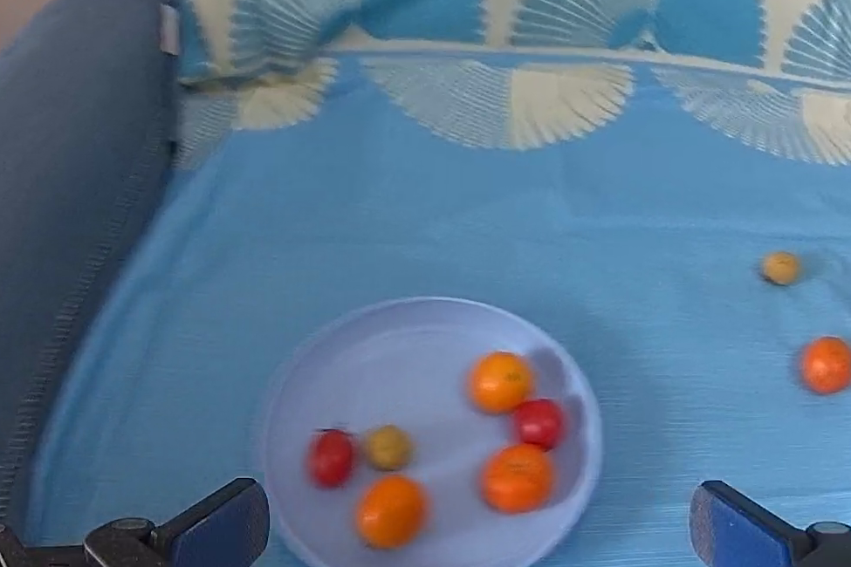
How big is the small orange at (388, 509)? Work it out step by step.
Actual span ≈ 3.5 cm
Opposite edges: (368, 489), (415, 536)
Span in pixels = √((415 − 368)² + (536 − 489)²) = 66 px
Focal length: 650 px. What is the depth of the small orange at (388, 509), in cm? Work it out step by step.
Depth = focal length × actual span / span in pixels = 650 × 3.5 / 66 = 34.5 cm
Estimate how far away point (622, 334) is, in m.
0.429
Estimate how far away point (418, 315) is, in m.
0.418
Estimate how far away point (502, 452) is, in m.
0.350
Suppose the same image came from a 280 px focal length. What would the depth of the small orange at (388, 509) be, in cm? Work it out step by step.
Depth = focal length × actual span / span in pixels = 280 × 3.5 / 66 = 14.8 cm
